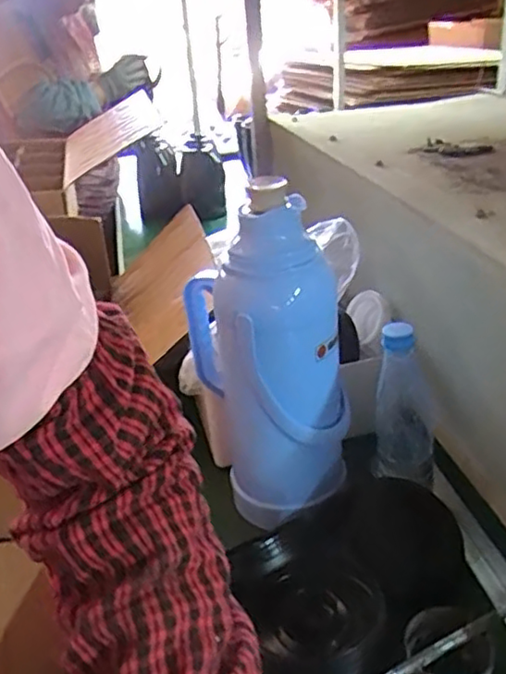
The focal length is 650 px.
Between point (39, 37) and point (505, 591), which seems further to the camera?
point (39, 37)

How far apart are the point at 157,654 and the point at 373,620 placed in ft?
0.969

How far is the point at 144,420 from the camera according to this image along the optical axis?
0.361 meters

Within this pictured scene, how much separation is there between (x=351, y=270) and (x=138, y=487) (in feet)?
1.859

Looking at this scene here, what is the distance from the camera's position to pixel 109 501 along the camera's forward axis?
1.176ft

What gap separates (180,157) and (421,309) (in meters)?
1.217

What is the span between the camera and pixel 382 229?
0.813 m

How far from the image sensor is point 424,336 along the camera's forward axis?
2.456 feet

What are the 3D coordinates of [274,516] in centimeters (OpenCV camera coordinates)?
(2.4, 20.2, 72.7)

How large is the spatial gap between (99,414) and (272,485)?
41.3 cm

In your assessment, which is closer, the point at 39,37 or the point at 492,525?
the point at 492,525

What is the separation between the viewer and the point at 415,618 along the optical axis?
55.7 cm

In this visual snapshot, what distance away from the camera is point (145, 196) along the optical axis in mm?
1872

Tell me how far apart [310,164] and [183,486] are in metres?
0.847

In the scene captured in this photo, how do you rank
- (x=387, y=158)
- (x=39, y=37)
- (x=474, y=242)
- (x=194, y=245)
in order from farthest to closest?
(x=39, y=37) → (x=194, y=245) → (x=387, y=158) → (x=474, y=242)

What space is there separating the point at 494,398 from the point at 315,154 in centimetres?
60.9

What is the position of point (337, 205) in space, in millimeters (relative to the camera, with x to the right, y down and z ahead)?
(134, -209, 1034)

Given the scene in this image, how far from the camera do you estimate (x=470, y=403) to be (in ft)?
2.258

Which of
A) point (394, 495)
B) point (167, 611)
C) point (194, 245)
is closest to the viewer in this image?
point (167, 611)

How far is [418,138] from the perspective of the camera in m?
1.010

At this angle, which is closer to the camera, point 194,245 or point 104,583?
point 104,583

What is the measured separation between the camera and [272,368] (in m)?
0.648

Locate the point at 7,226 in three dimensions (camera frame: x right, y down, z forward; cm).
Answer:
(-9.4, -4.3, 25.3)
